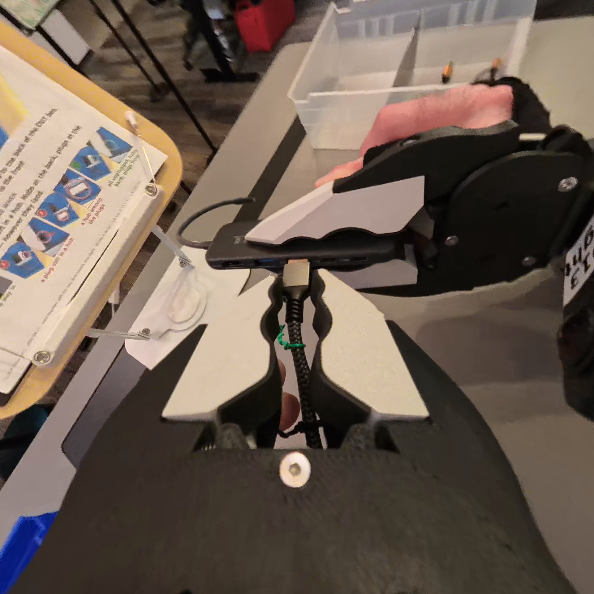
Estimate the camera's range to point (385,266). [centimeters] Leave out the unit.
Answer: 14.6
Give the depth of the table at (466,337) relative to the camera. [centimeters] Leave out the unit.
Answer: 28.9
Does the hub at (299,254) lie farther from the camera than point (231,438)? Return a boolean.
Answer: True
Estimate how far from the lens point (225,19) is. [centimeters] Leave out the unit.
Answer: 236.5
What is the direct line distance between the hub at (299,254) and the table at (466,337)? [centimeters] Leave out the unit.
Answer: 25.3
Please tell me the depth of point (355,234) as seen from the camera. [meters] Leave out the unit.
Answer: 0.143
